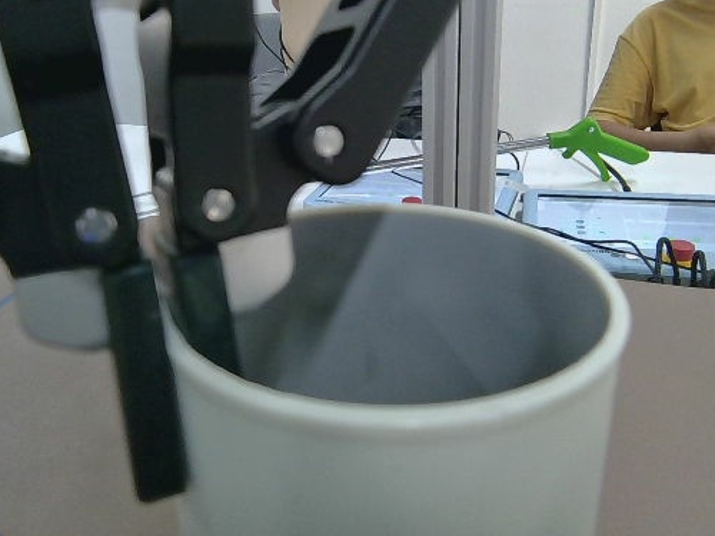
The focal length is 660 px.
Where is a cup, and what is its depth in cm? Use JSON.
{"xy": [423, 386], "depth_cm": 16.8}
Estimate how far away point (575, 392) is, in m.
0.091
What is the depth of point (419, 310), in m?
0.163
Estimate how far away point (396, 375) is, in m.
0.169
